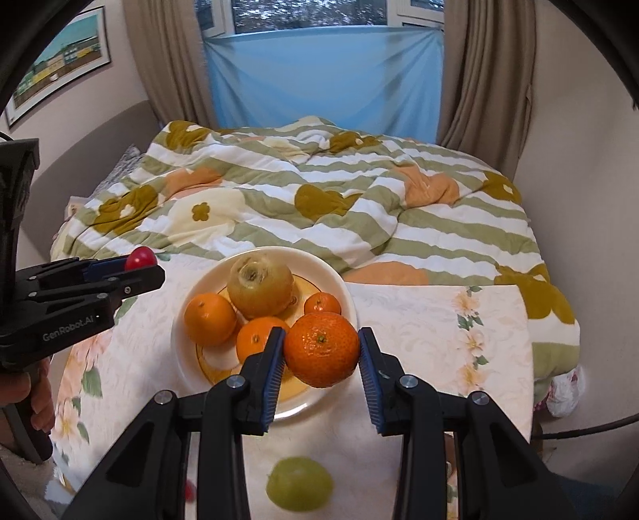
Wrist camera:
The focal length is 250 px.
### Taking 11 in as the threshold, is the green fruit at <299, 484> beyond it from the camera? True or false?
False.

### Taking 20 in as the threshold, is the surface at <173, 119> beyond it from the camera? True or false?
True.

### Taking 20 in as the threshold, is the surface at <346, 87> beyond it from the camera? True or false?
True.

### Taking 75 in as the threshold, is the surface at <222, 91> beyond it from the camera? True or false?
False.

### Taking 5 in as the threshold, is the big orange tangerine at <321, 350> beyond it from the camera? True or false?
False.

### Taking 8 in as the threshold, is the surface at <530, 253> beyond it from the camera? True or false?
True.

